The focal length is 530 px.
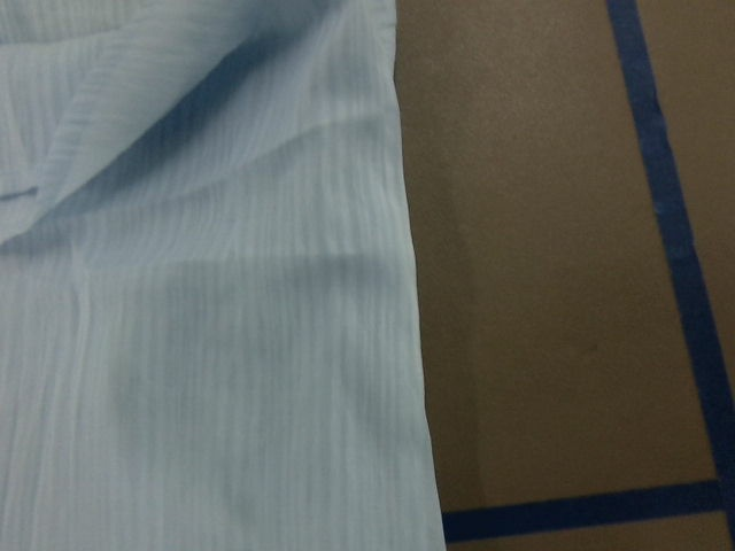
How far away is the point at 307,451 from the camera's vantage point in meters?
0.173

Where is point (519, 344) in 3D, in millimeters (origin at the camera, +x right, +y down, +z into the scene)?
(52, 24, 182)

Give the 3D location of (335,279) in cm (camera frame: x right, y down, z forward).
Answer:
(-1.1, 0.2, 17.9)

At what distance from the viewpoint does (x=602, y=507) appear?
0.172 m

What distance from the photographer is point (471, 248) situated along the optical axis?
18.9cm

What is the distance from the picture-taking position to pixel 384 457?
0.171 m

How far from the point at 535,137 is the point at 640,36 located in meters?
0.052

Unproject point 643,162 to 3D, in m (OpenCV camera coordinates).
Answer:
(0.095, -0.039, 0.184)

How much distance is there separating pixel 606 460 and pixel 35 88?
10.34 inches

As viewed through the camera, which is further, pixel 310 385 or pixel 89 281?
pixel 89 281

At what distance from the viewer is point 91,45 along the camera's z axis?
0.220 metres

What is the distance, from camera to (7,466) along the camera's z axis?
200 mm

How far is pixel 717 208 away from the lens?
178mm

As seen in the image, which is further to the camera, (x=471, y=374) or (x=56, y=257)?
(x=56, y=257)

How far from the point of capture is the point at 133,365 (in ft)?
0.633

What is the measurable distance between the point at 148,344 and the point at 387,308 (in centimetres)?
8.9

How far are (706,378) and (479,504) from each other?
0.278ft

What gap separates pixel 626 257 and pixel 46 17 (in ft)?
0.825

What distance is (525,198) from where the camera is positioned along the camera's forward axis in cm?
18.8

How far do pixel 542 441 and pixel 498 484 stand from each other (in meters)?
0.021
